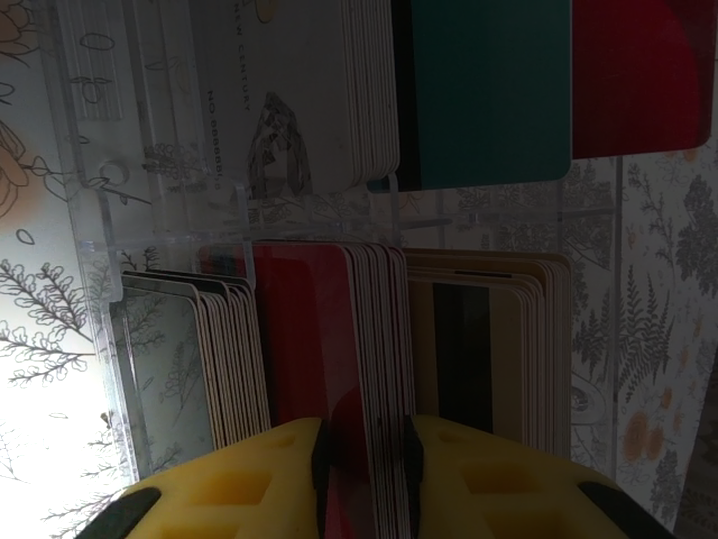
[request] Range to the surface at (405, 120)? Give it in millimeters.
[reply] ~96 mm
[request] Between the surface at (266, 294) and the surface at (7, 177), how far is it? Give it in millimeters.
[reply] ~78 mm
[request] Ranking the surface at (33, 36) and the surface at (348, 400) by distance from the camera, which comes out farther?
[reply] The surface at (33, 36)
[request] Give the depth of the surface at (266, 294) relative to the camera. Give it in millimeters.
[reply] ~99 mm
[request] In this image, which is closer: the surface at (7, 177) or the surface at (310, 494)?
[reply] The surface at (310, 494)
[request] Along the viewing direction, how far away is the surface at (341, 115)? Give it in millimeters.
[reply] ~82 mm
